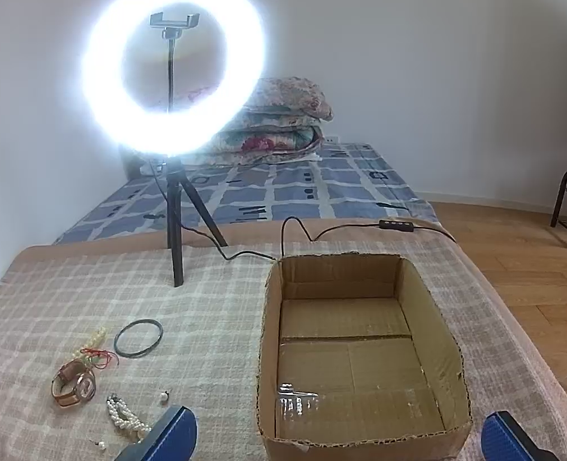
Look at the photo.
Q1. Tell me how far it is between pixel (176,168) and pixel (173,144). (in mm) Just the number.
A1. 45

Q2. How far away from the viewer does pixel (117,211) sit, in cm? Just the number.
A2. 94.7

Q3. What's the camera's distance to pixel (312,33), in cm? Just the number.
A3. 149.9

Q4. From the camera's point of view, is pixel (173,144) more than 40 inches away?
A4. no

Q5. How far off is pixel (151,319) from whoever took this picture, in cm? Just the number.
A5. 44.0

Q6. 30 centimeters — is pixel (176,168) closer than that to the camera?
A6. no

